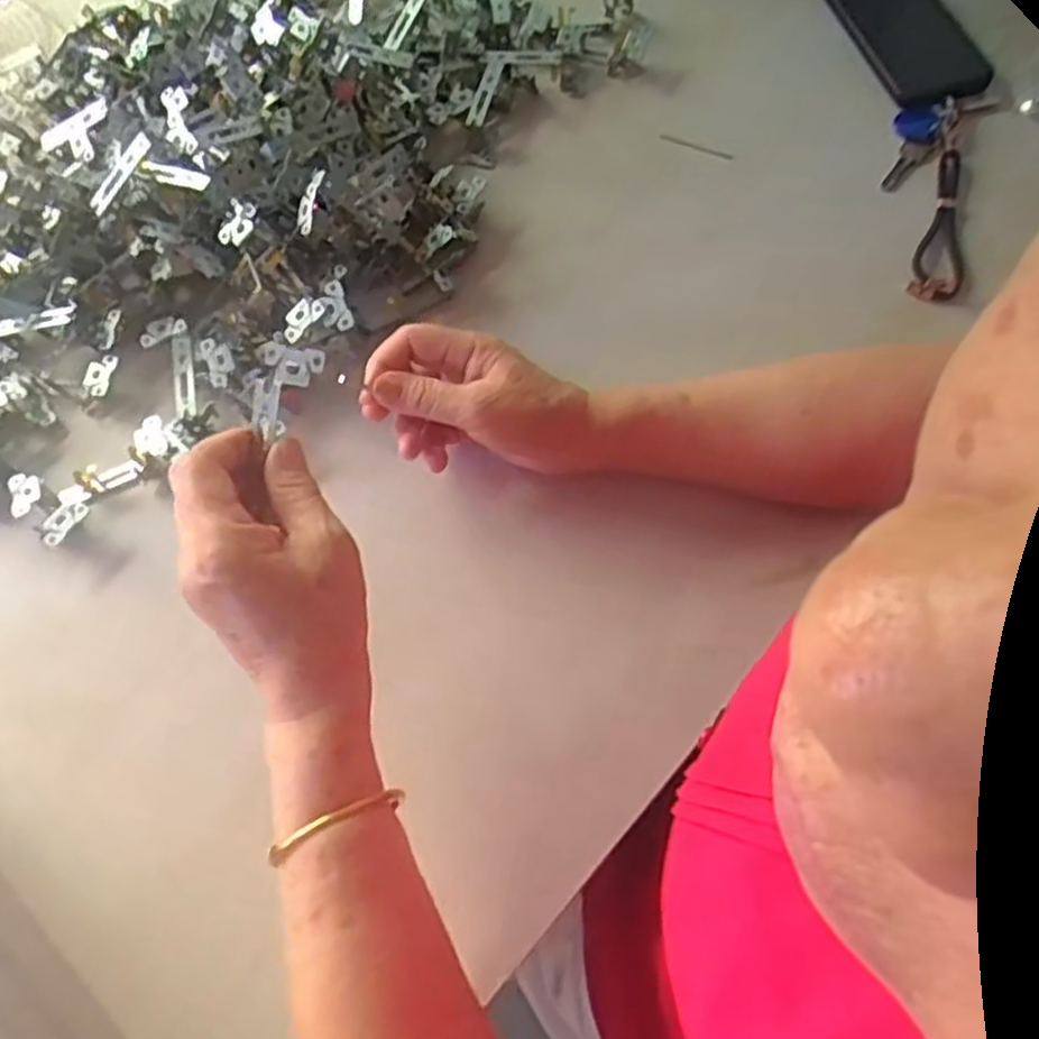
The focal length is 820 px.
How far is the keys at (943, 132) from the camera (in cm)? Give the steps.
Opposite edges: (879, 189), (1001, 98)
Physical span ~ 11.5 cm
Span in pixels = sqrt((1001 - 879)**2 + (189 - 98)**2) = 152 px
Depth = focal length * physical span / span in pixels = 820 * 11.5 / 152 = 62.0 cm
